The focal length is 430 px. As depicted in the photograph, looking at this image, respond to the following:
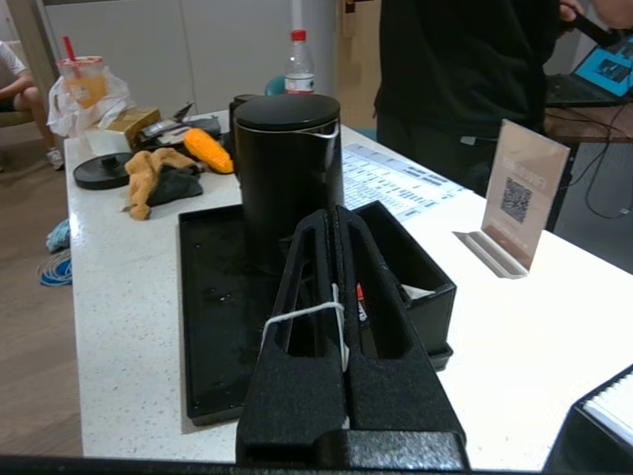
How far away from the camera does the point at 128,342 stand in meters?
0.44

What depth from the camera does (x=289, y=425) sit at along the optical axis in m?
0.07

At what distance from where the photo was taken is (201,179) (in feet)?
2.60

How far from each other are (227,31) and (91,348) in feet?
6.10

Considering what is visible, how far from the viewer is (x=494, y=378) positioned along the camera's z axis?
39.9 cm

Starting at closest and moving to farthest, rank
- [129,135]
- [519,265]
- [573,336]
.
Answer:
1. [573,336]
2. [519,265]
3. [129,135]

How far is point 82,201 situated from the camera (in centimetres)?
73.3

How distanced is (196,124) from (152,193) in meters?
0.36

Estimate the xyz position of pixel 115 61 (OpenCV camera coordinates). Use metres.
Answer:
(-0.873, -0.762, 1.789)

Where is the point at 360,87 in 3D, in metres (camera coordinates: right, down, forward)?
(0.257, -0.892, 2.534)

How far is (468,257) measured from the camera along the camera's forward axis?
0.55 metres

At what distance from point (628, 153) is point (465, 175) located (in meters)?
0.86

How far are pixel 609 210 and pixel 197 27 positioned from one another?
1.80 meters

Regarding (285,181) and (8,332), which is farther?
(8,332)

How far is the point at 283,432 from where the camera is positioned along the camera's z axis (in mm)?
70

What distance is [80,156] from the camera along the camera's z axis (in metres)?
0.89

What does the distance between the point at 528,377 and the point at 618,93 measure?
108.4 centimetres

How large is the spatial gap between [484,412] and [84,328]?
1.376 feet

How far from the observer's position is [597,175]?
1.49 m

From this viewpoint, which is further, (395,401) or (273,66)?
(273,66)

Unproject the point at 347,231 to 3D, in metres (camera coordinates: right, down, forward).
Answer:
(0.008, -0.002, 0.113)

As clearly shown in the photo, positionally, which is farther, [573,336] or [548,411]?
[573,336]

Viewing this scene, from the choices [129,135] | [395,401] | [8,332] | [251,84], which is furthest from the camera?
[251,84]
